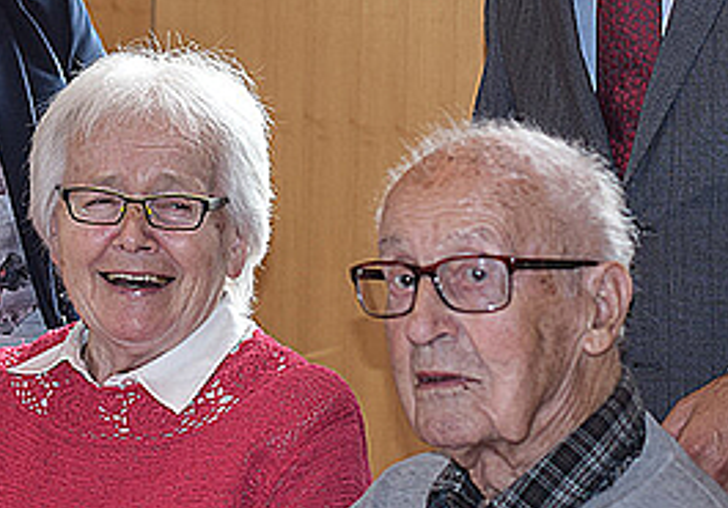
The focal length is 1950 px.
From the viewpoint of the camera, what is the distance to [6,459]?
2.16 meters

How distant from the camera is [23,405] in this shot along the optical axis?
2202 millimetres

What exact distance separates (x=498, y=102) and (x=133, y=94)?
1.41 ft

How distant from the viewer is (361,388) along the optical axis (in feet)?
11.8

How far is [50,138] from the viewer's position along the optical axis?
2.24m

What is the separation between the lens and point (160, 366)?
7.04 feet

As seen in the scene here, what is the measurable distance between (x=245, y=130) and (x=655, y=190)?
1.64 ft

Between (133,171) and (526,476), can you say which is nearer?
(526,476)

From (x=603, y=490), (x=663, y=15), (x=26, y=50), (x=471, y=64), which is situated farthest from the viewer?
(x=471, y=64)

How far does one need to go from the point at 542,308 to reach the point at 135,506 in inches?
24.0

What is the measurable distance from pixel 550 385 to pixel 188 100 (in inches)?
27.6

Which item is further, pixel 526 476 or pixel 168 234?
pixel 168 234

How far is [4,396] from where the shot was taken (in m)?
2.22

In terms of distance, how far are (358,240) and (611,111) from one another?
1559mm

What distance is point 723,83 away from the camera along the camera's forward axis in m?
1.94

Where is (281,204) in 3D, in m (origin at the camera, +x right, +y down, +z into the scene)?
(-0.16, -0.10, 3.74)

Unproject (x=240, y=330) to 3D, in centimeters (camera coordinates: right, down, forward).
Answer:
(-14, 9, 220)

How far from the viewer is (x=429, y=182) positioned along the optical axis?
1.69 metres

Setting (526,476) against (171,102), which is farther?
(171,102)

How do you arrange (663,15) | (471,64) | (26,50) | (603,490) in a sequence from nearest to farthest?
(603,490)
(663,15)
(26,50)
(471,64)

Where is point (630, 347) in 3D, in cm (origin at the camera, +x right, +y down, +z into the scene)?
(28, 10, 204)

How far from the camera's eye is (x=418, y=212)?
5.51 feet

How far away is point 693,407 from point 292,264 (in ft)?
6.41
